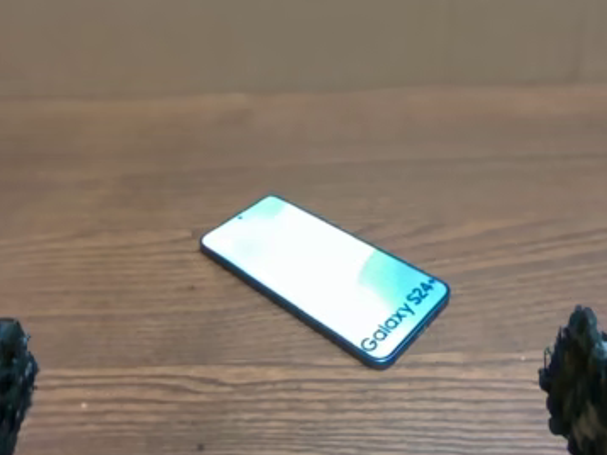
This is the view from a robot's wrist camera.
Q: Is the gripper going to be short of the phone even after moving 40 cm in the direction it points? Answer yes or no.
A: No.
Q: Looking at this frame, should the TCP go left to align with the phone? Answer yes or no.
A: No.
